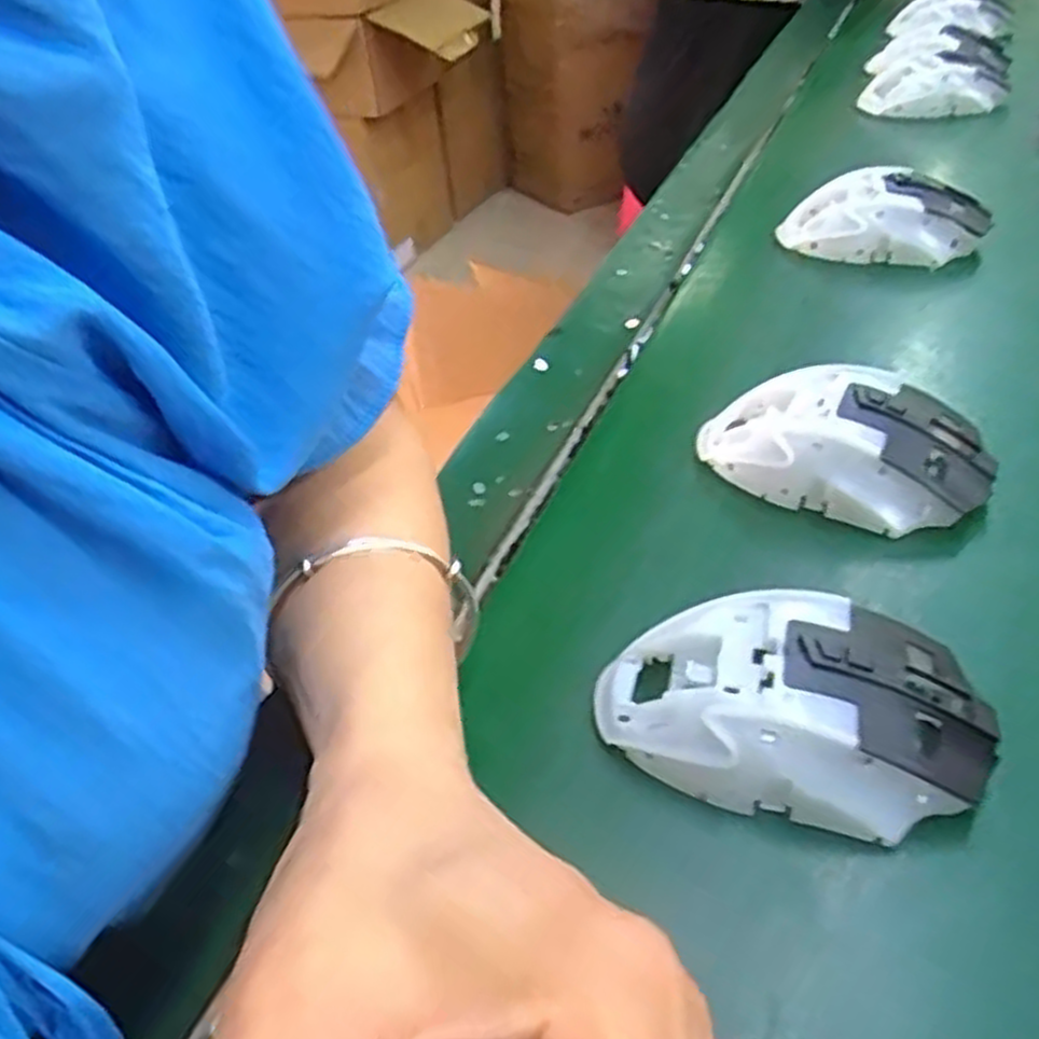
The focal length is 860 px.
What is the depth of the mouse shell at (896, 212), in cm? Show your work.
Endpoints: (788, 214), (990, 230)
Physical span ≈ 12.2 cm
Span in pixels = sqrt((990 - 788)^2 + (230 - 214)^2) = 203 px
Depth = focal length * physical span / span in pixels = 860 * 12.2 / 203 = 51.7 cm
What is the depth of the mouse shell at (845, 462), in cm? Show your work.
Endpoints: (703, 423), (986, 503)
Physical span ≈ 12.2 cm
Span in pixels = sqrt((986 - 703)^2 + (503 - 423)^2) = 294 px
Depth = focal length * physical span / span in pixels = 860 * 12.2 / 294 = 35.7 cm
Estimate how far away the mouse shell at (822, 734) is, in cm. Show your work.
Endpoints: (599, 675), (996, 765)
Physical span ≈ 12.4 cm
Span in pixels = sqrt((996 - 599)^2 + (765 - 675)^2) = 407 px
Depth = focal length * physical span / span in pixels = 860 * 12.4 / 407 = 26.2 cm
